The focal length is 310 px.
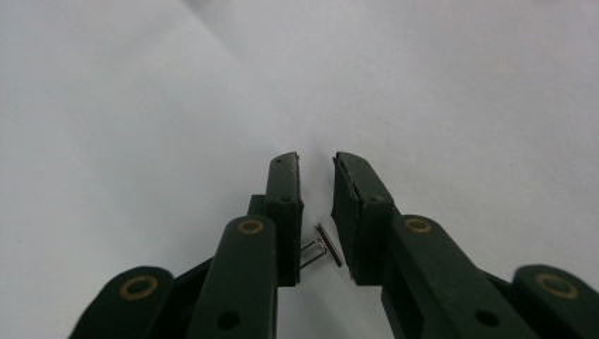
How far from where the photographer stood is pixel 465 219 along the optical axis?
11.0 centimetres

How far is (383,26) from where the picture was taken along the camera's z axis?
0.395 ft

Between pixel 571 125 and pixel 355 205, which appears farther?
pixel 571 125

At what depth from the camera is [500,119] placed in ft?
0.364

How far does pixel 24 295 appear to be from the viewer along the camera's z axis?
0.133m

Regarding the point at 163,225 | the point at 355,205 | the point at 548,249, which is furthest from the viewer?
the point at 163,225

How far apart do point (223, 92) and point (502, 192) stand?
113 mm

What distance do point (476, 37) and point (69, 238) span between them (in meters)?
0.185

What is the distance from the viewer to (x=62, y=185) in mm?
134

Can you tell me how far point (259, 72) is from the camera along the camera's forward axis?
0.126 m

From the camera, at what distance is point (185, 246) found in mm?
124

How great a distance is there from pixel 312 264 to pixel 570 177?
96 millimetres

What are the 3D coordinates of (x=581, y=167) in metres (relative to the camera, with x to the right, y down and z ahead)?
(0.098, -0.001, 0.106)

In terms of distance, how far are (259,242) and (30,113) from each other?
0.463 feet

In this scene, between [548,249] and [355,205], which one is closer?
[355,205]

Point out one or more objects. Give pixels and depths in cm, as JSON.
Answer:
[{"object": "small metal pin", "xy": [322, 252], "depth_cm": 11.6}]

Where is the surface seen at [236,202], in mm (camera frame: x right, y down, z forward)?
(-25, 13, 122)

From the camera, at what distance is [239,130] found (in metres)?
0.125
